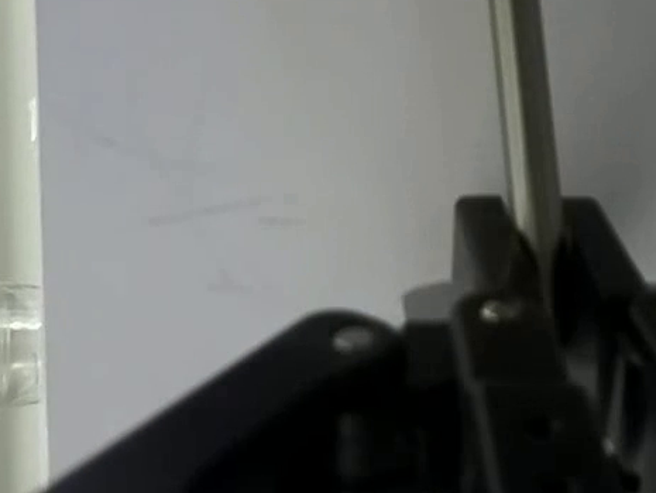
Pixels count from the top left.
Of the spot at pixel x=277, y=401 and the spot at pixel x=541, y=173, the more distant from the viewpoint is the spot at pixel x=541, y=173.
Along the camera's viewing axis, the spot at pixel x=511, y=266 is 0.14m out.
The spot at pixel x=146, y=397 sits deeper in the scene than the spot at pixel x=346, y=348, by 0.06m.
